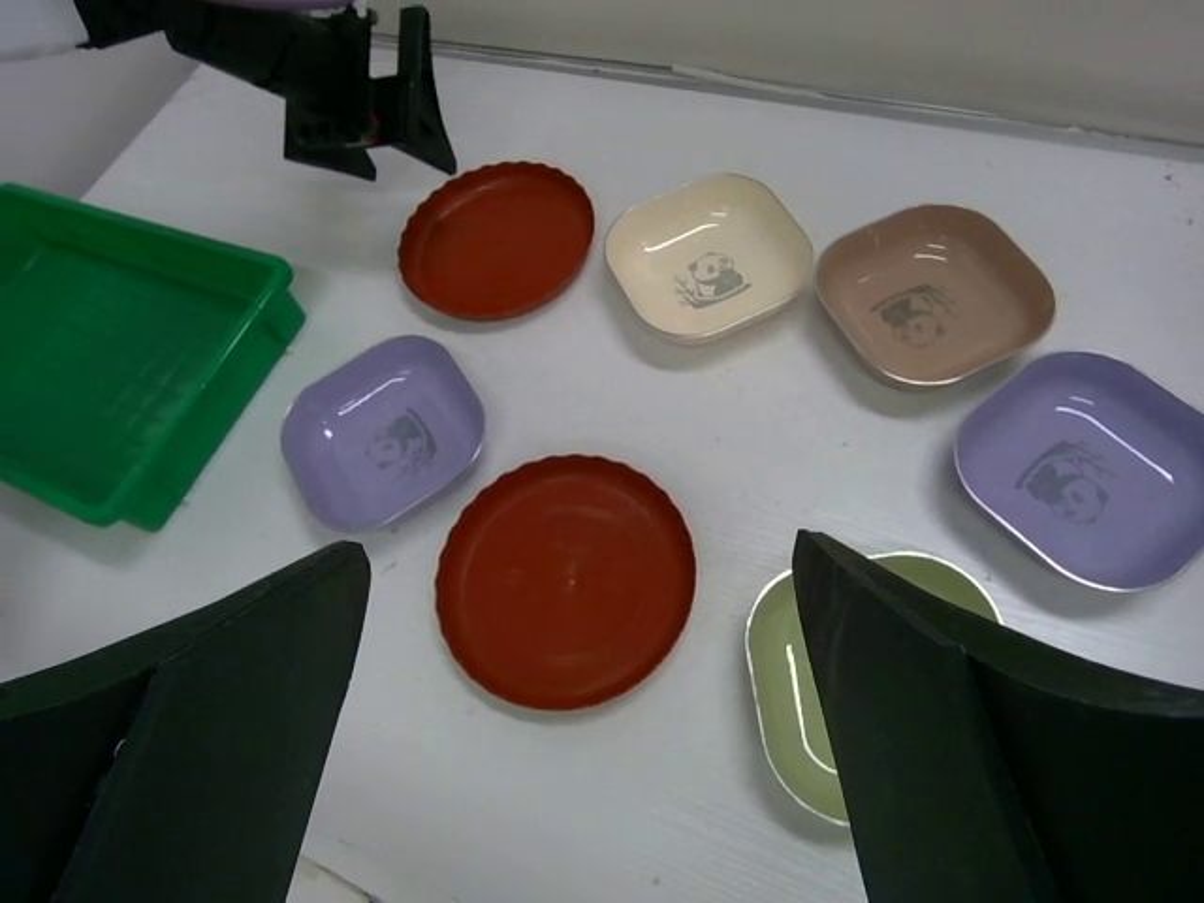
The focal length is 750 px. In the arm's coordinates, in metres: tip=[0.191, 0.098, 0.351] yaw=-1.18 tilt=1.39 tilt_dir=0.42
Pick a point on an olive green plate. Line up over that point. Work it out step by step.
Olive green plate: pixel (792, 728)
Going straight down, the gripper lands at: (688, 766)
Error right in the picture ≈ 0.062 m
Error up in the picture ≈ 0.018 m
Picture right, in the arm's axes = (cos(yaw), sin(yaw)) = (cos(-1.18), sin(-1.18)) = (0.381, -0.925)
Picture up, in the arm's axes = (-sin(yaw), cos(yaw)) = (0.925, 0.381)
Move = error right · picture right + error up · picture up = 0.062 · (0.381, -0.925) + 0.018 · (0.925, 0.381) = (0.040, -0.050) m
Goal = tip + move = (0.191, 0.098) + (0.040, -0.050) = (0.231, 0.048) m
Distance to move = √(0.040² + (-0.050)²) = 0.064 m
Already lined up (within 0.02 m)? 0.064 ≥ 0.02, so no
